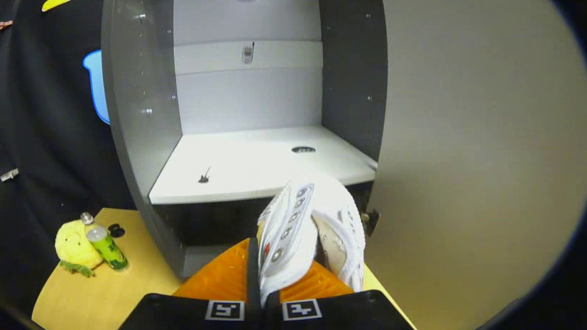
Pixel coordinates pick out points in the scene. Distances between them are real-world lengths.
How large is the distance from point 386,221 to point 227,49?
0.496m

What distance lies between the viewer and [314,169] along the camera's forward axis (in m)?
0.353

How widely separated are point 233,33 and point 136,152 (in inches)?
14.88

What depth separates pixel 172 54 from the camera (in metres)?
0.390

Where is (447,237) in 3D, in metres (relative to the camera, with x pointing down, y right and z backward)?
(0.103, 0.186, -0.220)

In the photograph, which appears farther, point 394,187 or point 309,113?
point 309,113

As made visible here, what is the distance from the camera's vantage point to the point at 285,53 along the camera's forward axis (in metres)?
0.470

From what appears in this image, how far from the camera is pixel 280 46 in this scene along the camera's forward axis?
0.459 m

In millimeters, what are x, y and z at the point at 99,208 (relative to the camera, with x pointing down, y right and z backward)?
(199, -661, -591)

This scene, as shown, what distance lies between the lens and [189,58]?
42.3 cm

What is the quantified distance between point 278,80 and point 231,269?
1.587 ft

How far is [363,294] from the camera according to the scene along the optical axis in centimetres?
7.7

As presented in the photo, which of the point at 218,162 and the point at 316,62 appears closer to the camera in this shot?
the point at 218,162

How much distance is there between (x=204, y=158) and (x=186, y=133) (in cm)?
17.8

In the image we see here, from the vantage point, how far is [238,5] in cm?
39.1

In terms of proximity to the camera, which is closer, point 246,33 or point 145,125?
point 145,125

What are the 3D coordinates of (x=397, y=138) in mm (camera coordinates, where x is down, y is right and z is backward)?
(-39, 145, -297)

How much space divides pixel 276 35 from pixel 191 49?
0.645 feet

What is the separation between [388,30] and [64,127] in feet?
2.792

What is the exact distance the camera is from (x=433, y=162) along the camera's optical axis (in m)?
0.241

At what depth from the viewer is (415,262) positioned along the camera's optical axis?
0.889ft

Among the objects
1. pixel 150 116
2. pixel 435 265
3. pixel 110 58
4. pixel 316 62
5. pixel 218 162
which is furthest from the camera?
pixel 316 62

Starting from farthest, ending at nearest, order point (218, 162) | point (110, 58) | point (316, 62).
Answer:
point (316, 62) > point (218, 162) > point (110, 58)
